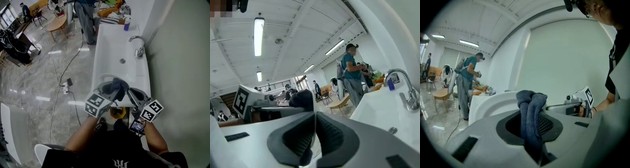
### What distance is the cloth at pixel (302, 98) from the camera at, in centimetres? Roughly is fine. Number only.
14

### Looking at this photo, what's the depth of point (362, 117), in centimetres? Roughly is fine. Number only.
55

### Give the 3D distance separating the cloth at pixel (302, 98) and point (305, 7). Use centimetres. Roughly is fine. Number only.
201

